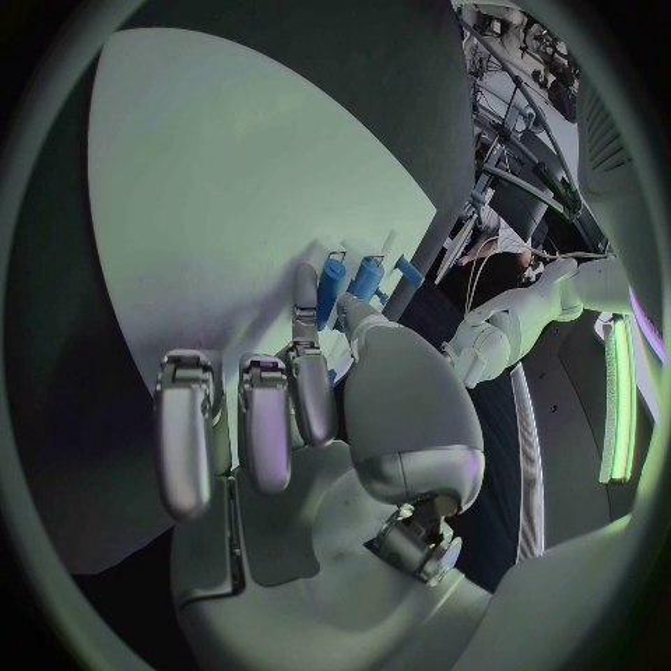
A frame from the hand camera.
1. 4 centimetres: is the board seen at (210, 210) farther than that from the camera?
Yes
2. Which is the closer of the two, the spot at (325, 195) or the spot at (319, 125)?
The spot at (319, 125)
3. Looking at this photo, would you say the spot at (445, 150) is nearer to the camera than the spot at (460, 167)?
Yes
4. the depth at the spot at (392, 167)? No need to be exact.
13 centimetres
